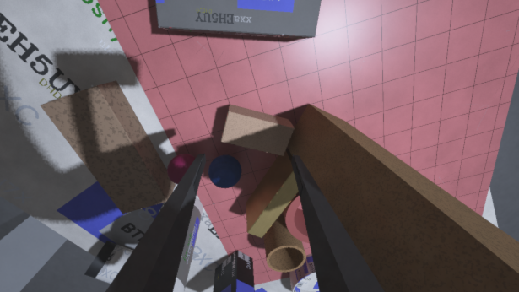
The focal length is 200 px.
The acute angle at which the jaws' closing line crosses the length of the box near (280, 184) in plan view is 62 deg.
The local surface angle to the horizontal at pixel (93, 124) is 0 deg.
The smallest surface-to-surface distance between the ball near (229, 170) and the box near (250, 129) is 1 inch.
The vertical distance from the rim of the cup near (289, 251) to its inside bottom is 2 inches.
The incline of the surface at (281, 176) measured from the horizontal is 90 deg.
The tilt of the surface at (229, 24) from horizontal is 0 deg.
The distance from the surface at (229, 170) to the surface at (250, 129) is 2 inches.
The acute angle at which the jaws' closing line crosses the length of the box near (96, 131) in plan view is 72 deg.
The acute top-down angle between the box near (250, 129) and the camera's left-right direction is 17 deg.
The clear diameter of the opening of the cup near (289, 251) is 2 inches.
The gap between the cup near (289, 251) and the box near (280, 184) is 1 inch.
